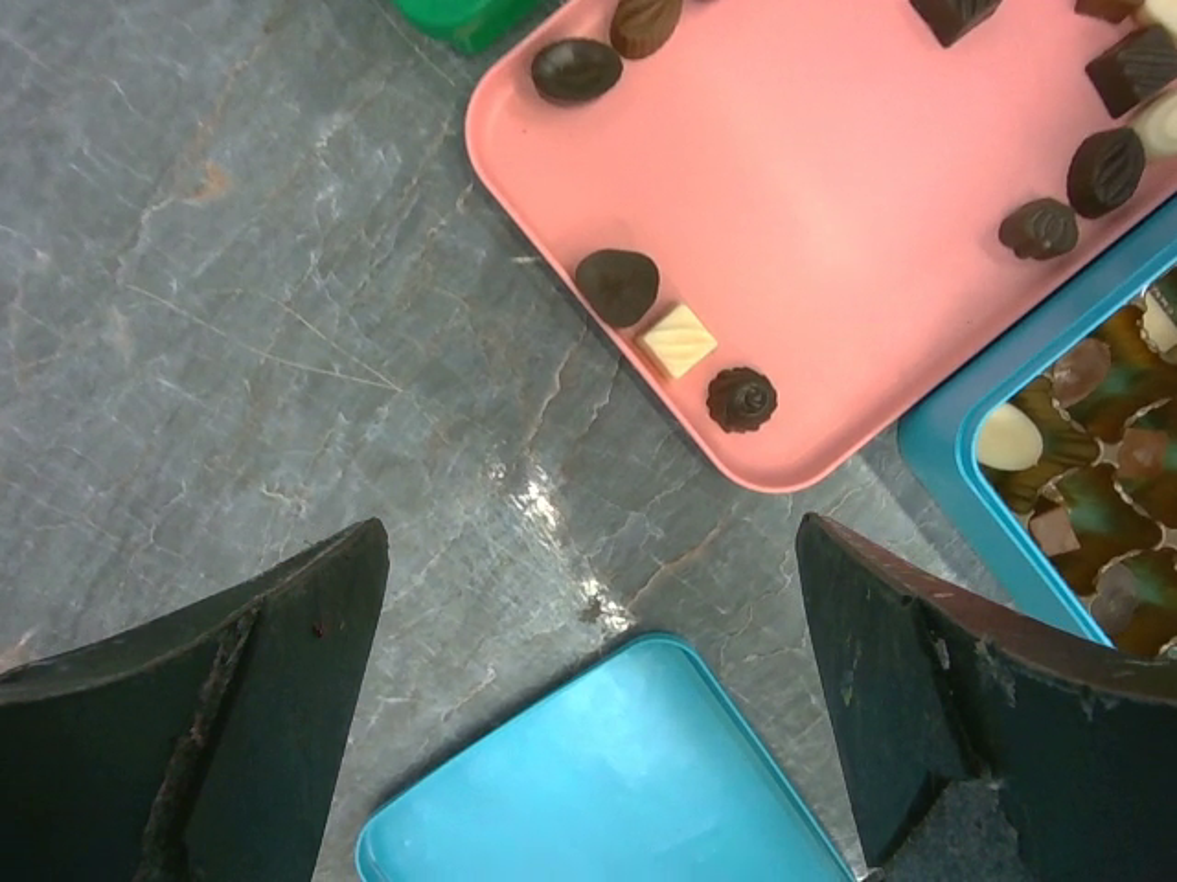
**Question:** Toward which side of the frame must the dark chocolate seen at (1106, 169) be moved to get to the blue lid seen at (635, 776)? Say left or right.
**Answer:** Left

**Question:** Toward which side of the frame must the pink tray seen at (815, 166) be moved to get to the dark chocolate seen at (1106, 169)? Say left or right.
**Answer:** Right

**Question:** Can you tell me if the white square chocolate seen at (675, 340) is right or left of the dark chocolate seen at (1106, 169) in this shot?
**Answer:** Left

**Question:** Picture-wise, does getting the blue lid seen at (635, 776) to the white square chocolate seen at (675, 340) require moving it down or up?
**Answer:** Up

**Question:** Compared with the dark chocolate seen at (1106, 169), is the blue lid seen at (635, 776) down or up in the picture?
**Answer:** Down

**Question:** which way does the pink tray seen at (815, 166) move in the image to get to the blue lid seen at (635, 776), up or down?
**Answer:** Down

